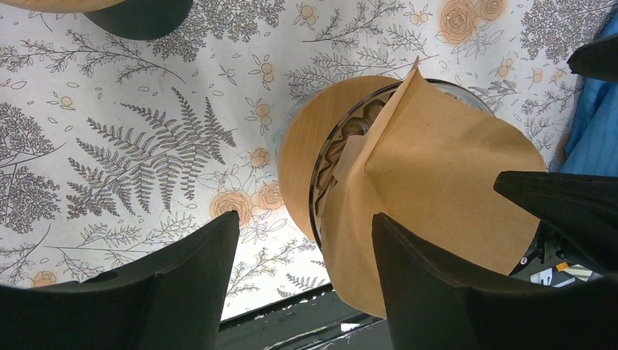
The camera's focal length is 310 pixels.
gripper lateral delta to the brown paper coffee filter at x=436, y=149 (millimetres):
right: 57
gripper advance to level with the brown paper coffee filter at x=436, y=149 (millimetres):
16
